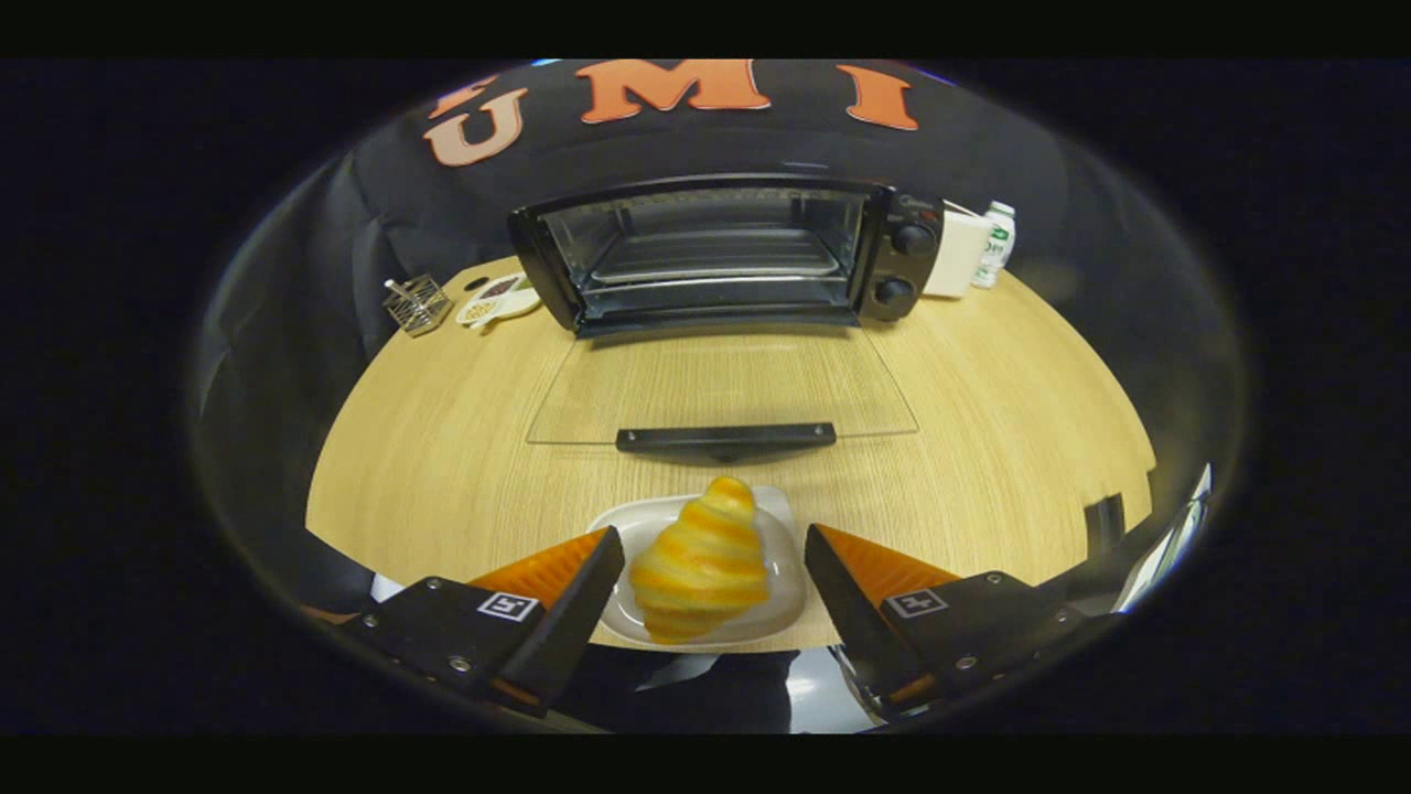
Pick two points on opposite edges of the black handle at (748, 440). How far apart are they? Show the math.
Physical span ~ 15.6 cm
Opposite edges: (615, 445), (837, 437)
Apparent span = sqrt((837 - 615)**2 + (445 - 437)**2) = 222 px
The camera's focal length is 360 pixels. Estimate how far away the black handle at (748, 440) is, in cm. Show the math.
Distance from the camera = focal length * physical span / apparent span = 360 * 15.6 / 222 = 25.3 cm
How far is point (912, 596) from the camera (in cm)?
7.9
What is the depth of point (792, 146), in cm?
57.9
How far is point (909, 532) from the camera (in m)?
0.226
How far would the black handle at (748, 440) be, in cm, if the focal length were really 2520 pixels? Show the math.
Distance from the camera = focal length * physical span / apparent span = 2520 * 15.6 / 222 = 177.1 cm
